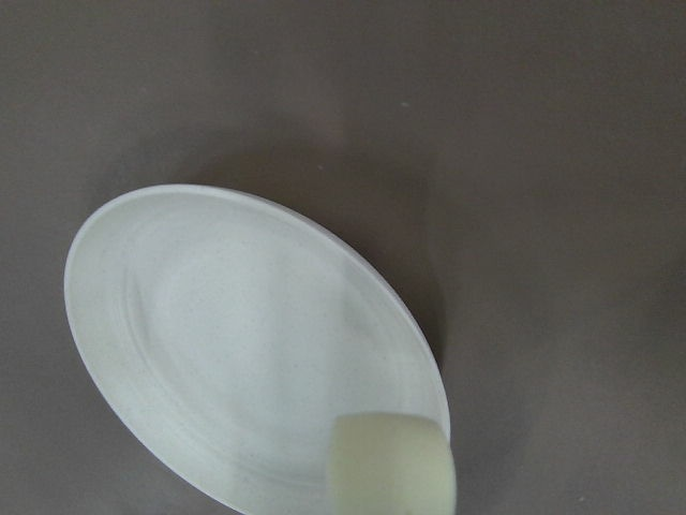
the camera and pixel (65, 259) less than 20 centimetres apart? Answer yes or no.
No
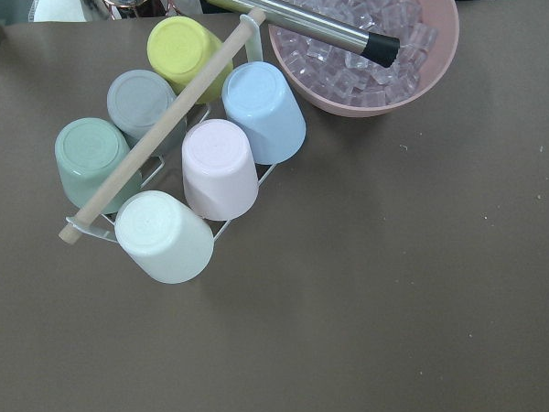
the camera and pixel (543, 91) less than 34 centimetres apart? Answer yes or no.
No
